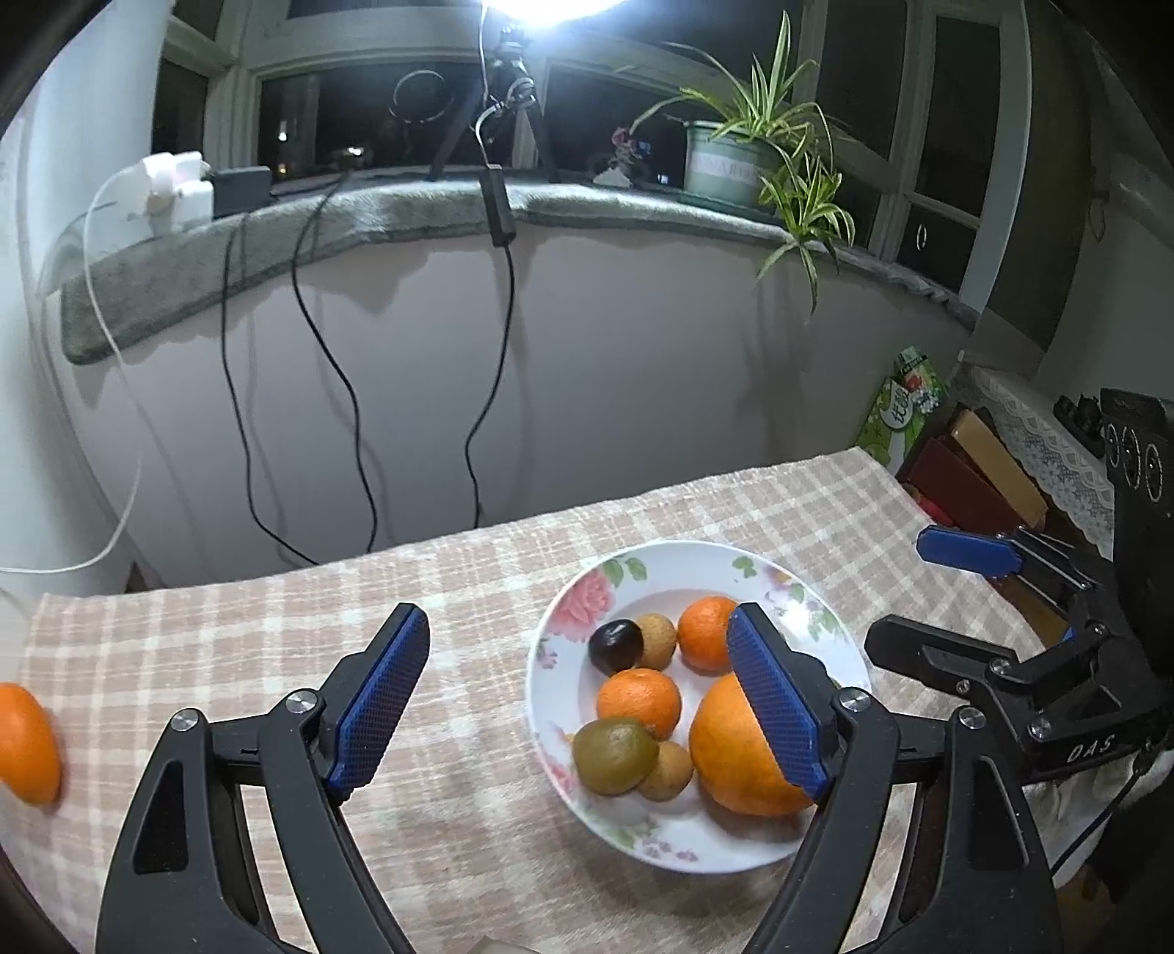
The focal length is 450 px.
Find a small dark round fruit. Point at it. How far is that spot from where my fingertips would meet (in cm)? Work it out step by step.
Where the fingertips would meet: at (577, 605), depth ≈ 13.1 cm
Small dark round fruit: at (617, 643), depth ≈ 20.1 cm
Ahead = object depth − fingertip depth = 20.1 − 13.1 = 7.0 cm
Right of the fingertips ≈ 1.9 cm
Down from the fingertips ≈ 3.8 cm
Total distance = √(ahead² + right² + down²) = √(7.0² + 1.9² + 3.8²) = 8.2 cm
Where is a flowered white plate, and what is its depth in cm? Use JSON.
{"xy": [687, 833], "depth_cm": 14.2}
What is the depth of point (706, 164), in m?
0.43
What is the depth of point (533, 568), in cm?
27.1
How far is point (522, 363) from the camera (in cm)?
42.4
